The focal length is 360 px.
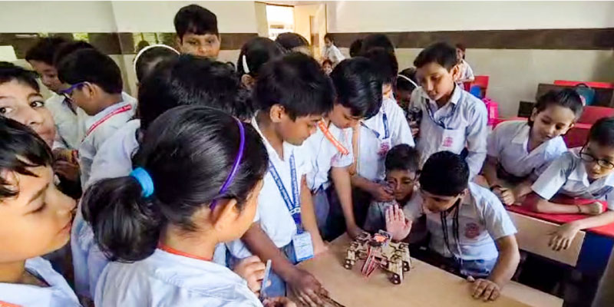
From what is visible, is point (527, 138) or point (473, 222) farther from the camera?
point (527, 138)

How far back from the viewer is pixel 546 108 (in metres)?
1.68

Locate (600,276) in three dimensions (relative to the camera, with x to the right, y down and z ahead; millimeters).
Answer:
(1162, 487, 1416)

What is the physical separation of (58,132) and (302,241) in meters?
1.47

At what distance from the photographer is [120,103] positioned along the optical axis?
1.36 m

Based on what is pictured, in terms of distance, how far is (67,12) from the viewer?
11.3 ft

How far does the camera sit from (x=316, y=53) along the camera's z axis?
7.34 meters

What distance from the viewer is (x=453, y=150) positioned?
1.93m

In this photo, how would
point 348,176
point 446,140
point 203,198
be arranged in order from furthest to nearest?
point 446,140 → point 348,176 → point 203,198

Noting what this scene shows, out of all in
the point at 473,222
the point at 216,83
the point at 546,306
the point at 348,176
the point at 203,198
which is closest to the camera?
the point at 203,198

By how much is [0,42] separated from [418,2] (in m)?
4.91

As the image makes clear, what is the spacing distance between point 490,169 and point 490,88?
3.41 meters

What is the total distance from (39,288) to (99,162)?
1.02ft

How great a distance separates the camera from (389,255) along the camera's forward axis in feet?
3.64

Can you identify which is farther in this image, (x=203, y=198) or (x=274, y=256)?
(x=274, y=256)

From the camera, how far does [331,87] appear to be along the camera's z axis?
114cm

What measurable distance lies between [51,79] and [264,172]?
186cm

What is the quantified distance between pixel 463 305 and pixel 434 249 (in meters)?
0.50

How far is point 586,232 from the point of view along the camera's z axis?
1366mm

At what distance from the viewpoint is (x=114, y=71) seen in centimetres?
137

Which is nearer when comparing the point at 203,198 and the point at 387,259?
the point at 203,198

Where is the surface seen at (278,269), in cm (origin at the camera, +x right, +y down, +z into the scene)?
(-9, 35, 109)

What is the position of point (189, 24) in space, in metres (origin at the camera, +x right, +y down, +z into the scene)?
(-0.66, -0.73, 2.02)
